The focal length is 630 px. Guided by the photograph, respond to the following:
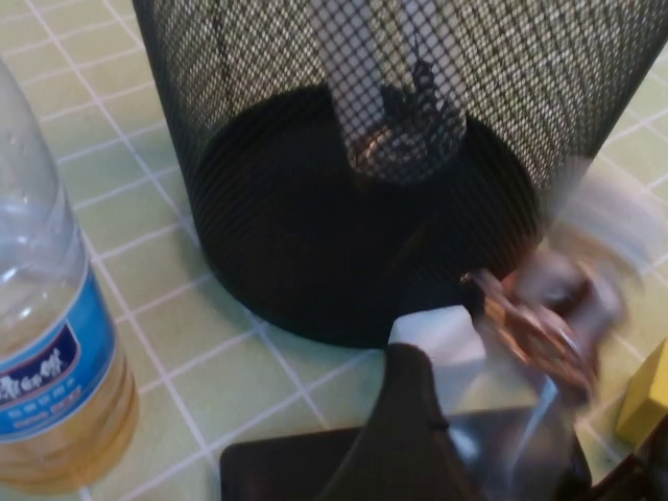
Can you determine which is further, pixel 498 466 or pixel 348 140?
pixel 498 466

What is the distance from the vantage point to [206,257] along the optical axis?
1.040ft

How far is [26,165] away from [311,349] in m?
0.17

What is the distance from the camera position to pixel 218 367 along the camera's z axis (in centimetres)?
29.0

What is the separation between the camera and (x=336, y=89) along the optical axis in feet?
0.59

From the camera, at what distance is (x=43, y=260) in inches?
6.55

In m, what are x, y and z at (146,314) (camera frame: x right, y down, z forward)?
(-0.089, 0.027, 0.307)

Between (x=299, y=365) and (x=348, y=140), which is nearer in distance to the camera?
(x=348, y=140)

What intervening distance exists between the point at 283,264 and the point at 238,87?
81 millimetres

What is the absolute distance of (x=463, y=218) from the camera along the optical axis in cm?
22.3

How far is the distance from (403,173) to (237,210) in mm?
70

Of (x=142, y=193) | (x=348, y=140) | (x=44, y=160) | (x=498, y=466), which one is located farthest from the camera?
(x=142, y=193)

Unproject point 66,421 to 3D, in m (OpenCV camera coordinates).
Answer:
(-0.087, 0.053, 0.209)

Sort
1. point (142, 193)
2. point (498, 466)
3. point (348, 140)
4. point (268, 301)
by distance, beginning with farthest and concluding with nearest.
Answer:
point (142, 193) > point (268, 301) > point (498, 466) > point (348, 140)

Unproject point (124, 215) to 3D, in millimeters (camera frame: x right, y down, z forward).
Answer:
(-113, -24, 348)

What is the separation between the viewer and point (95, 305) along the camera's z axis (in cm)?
19.6

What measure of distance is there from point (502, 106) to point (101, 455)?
0.19 meters

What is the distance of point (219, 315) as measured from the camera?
307mm

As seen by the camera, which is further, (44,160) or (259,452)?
(259,452)

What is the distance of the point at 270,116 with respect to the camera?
19.6 cm

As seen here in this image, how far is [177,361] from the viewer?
29.1 centimetres

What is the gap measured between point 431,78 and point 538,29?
31mm

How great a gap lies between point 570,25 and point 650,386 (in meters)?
0.14
